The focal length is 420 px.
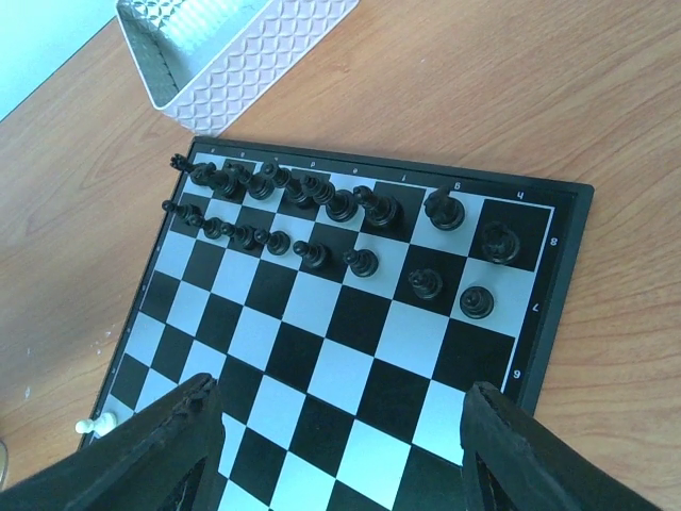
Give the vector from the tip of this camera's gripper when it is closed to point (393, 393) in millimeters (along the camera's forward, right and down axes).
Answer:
(113, 25, 38)

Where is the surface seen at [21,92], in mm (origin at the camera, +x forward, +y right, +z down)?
(568, -439, -223)

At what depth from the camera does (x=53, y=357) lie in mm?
372

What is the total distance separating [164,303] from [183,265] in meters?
0.031

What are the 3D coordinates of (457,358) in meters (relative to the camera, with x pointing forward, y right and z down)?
(0.199, 0.056, 0.050)

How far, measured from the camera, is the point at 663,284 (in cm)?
18.2

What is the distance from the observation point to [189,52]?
394mm

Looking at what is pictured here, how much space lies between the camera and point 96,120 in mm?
437

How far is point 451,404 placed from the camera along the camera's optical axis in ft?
0.642

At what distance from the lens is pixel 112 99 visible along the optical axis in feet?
1.419

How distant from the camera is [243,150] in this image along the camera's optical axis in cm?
30.0

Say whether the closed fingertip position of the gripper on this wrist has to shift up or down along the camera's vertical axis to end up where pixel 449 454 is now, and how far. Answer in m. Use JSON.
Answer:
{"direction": "down", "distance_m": 0.060}

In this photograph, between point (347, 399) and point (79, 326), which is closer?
point (347, 399)

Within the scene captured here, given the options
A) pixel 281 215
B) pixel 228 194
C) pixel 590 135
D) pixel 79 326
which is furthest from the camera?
pixel 79 326

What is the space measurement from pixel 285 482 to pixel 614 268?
0.198 meters

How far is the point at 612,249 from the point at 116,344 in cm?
35.0

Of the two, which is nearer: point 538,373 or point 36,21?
point 538,373

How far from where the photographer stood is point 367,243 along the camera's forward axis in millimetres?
235

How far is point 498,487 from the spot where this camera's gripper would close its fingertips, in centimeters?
3.6

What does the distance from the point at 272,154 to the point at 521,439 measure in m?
0.253

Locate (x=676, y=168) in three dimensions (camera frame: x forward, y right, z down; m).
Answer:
(0.190, 0.155, -0.039)

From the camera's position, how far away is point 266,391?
242mm

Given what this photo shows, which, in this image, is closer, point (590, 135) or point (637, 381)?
point (637, 381)

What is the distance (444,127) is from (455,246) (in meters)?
0.081

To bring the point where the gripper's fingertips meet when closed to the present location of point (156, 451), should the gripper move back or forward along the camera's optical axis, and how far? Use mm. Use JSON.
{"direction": "back", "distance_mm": 33}

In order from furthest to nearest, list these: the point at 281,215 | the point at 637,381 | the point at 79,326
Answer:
the point at 79,326, the point at 281,215, the point at 637,381

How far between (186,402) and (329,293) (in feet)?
0.548
